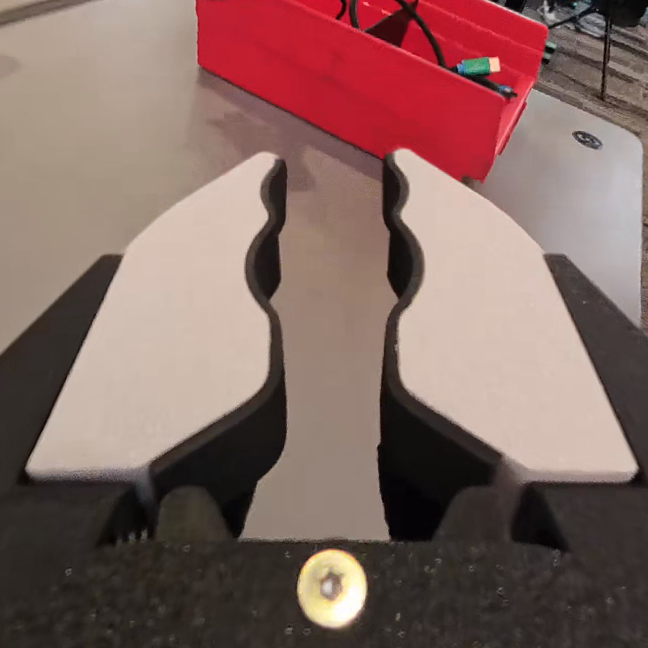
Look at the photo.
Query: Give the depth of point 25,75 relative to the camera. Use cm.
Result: Roughly 41.8 cm from the viewpoint.
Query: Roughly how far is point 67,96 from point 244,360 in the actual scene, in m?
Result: About 0.428 m.
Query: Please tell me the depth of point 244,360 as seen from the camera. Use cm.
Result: The camera is 7.8 cm from point 244,360.
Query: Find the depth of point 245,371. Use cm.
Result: It's roughly 7.7 cm from the lens.
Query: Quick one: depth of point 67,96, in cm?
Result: Roughly 41.4 cm from the viewpoint.
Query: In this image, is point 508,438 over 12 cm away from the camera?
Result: no
